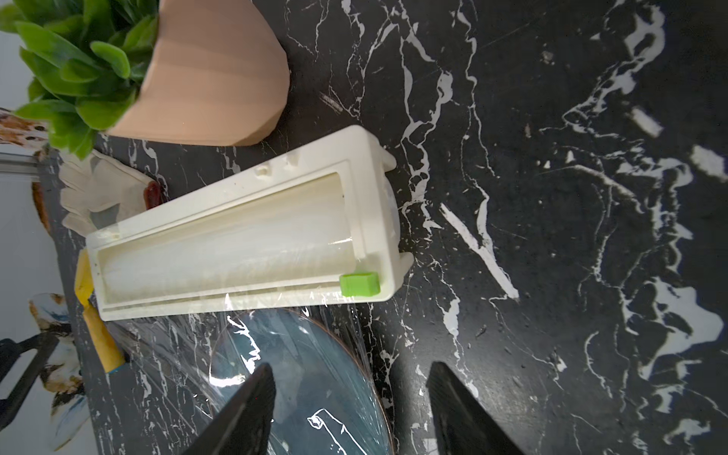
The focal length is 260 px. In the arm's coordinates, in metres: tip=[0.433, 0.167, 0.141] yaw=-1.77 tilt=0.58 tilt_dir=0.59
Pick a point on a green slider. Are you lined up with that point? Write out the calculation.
Green slider: pixel (358, 284)
Going straight down, the gripper lands at: (420, 287)
Error right in the picture ≈ -0.016 m
Error up in the picture ≈ 0.020 m
Picture right, in the arm's axes = (cos(yaw), sin(yaw)) = (cos(-1.77), sin(-1.77)) = (-0.198, -0.980)
Picture up, in the arm's axes = (-sin(yaw), cos(yaw)) = (0.980, -0.198)
Move = error right * picture right + error up * picture up = -0.016 * (-0.198, -0.980) + 0.020 * (0.980, -0.198) = (0.023, 0.012) m
New position = tip + move = (0.433, 0.167) + (0.023, 0.012) = (0.456, 0.179) m
Length of the move = sqrt(0.023^2 + 0.012^2) = 0.026 m
Lined up (within 0.02 m)? 0.026 >= 0.02, so no
